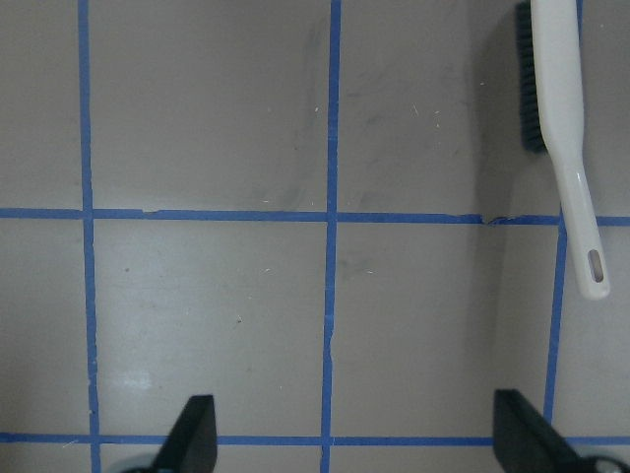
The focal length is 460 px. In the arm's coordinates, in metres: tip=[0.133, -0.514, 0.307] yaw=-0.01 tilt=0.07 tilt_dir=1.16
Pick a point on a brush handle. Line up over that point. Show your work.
Brush handle: pixel (585, 241)
Going straight down, the gripper lands at: (323, 282)
Gap right in the image ≈ 0.222 m
Gap up in the image ≈ 0.041 m
Image right, in the arm's axes = (cos(yaw), sin(yaw)) = (cos(-0.01), sin(-0.01)) = (1.000, -0.010)
Image up, in the arm's axes = (-sin(yaw), cos(yaw)) = (0.010, 1.000)
Move = gap right × image right + gap up × image up = 0.222 × (1.000, -0.010) + 0.041 × (0.010, 1.000) = (0.222, 0.039) m
New position = tip + move = (0.133, -0.514) + (0.222, 0.039) = (0.355, -0.475) m
Distance to move = √(0.222² + 0.039²) = 0.225 m
Lined up before moving (within 0.02 m)? 0.225 ≥ 0.02, so no
